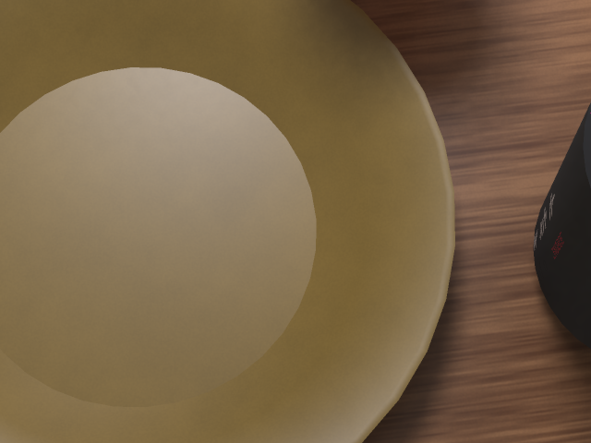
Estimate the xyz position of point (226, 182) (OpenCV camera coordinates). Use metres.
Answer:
(-0.024, -0.014, 0.561)

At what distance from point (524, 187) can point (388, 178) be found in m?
0.050

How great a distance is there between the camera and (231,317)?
1.792ft

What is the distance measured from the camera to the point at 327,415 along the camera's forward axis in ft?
1.713

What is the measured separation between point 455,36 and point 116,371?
170 millimetres

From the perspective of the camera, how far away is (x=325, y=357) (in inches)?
21.07

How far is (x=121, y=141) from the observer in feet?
1.855

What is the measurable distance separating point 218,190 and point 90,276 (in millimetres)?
53

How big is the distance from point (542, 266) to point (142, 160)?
0.141 m

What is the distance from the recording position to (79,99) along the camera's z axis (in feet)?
1.870

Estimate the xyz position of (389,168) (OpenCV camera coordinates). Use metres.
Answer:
(0.032, -0.018, 0.551)

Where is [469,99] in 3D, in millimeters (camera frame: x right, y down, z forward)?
(61, -43, 575)

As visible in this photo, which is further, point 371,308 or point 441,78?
point 441,78

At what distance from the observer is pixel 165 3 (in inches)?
22.53

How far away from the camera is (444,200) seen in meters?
0.539

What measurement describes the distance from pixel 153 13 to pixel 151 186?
6.3 cm

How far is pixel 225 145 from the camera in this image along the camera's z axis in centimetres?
56.5

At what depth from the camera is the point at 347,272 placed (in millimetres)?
546

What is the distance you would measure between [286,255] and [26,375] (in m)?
0.096
